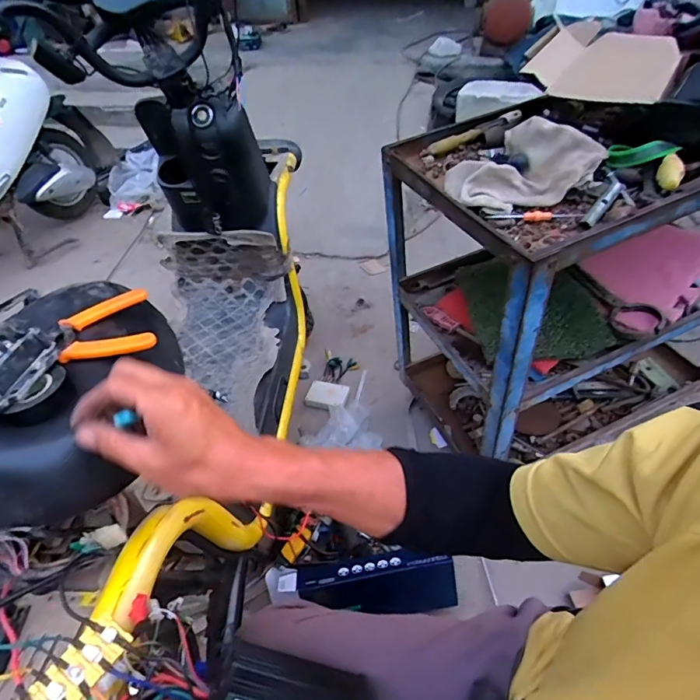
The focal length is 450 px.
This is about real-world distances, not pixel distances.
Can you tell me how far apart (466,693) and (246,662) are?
0.237 m

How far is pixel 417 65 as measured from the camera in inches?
80.80

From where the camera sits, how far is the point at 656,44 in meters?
0.830

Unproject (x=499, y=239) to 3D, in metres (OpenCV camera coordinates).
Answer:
(0.188, -0.138, 0.563)

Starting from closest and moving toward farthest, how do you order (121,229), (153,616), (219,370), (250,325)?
(153,616) → (219,370) → (250,325) → (121,229)

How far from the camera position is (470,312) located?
35.91 inches

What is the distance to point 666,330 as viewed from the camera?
786 mm

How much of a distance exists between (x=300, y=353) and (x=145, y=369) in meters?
0.721

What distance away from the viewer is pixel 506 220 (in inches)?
24.57

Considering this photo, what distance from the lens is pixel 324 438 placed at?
111.7 cm

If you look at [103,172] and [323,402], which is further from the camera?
[103,172]

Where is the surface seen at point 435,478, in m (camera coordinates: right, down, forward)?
(0.080, 0.120, 0.416)

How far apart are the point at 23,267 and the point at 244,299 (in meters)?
1.439

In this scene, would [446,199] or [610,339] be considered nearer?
[446,199]

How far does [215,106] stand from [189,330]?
45.8 centimetres

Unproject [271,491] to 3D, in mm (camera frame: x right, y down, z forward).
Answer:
(-62, 111, 352)

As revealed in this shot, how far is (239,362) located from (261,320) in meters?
0.145

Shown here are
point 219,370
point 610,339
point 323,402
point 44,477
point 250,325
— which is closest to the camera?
point 44,477

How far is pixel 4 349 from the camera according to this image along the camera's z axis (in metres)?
0.384

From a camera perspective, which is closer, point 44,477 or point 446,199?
point 44,477

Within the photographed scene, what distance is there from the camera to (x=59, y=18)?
2.013 feet

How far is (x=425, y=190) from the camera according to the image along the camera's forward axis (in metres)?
0.689

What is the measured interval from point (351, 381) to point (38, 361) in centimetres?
93.8
